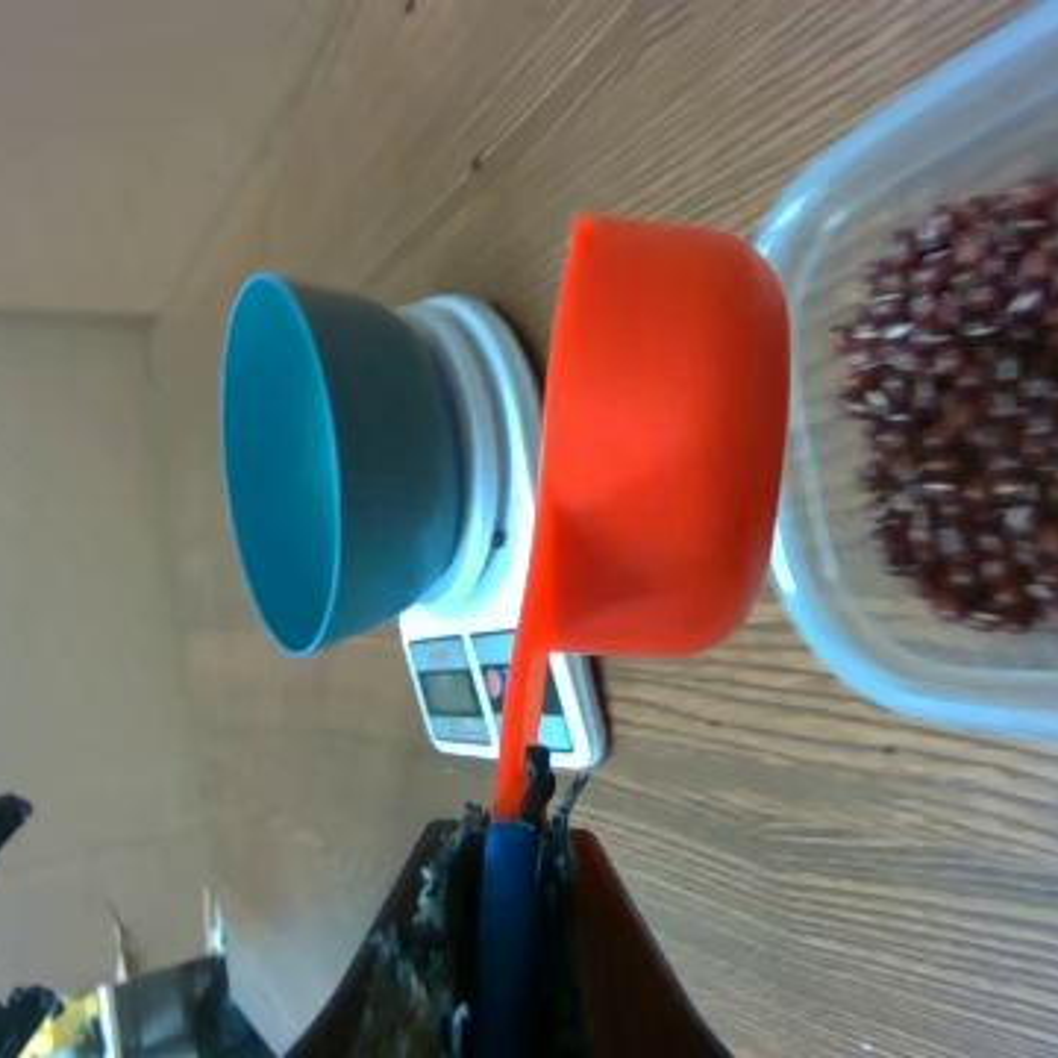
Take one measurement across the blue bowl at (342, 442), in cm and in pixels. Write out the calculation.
Actual size ≈ 13.7 cm
Opposite edges: (317, 289), (369, 626)
Size in pixels = √((369 - 317)² + (626 - 289)²) = 341 px
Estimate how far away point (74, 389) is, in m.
1.115
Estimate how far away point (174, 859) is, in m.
1.128
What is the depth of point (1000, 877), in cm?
25.2
